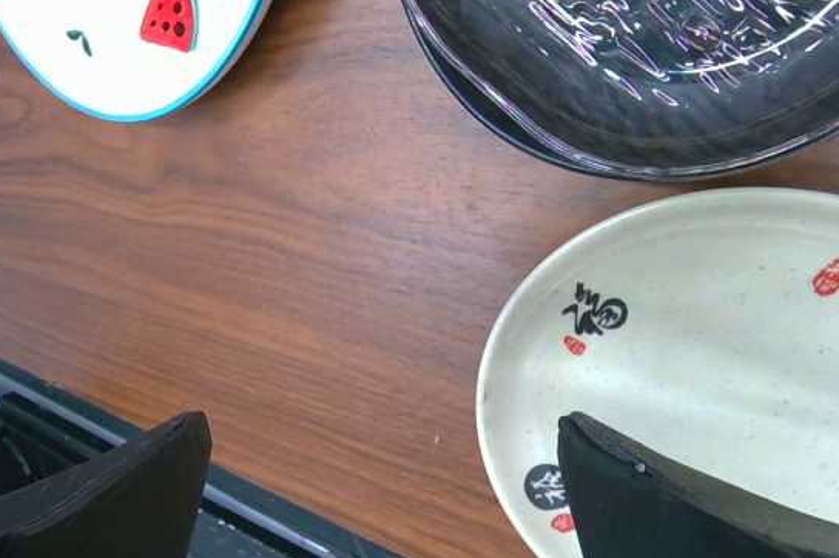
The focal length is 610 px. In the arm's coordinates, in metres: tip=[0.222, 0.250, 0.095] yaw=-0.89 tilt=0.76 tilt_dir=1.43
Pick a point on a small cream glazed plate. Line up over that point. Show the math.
Small cream glazed plate: at (713, 359)
Where the gripper would land: (489, 349)
Offset right in the picture ≈ 0.065 m
Offset up in the picture ≈ 0.004 m
Picture right, in the arm's axes = (cos(yaw), sin(yaw)) = (cos(-0.89), sin(-0.89)) = (0.629, -0.777)
Picture up, in the arm's axes = (-sin(yaw), cos(yaw)) = (0.777, 0.629)
Move = offset right × picture right + offset up × picture up = 0.065 × (0.629, -0.777) + 0.004 × (0.777, 0.629) = (0.044, -0.048) m
Goal = tip + move = (0.222, 0.250) + (0.044, -0.048) = (0.266, 0.202) m
Distance to move = √(0.044² + (-0.048)²) = 0.065 m
Lined up to begin with (within 0.02 m)? 0.065 ≥ 0.02, so no
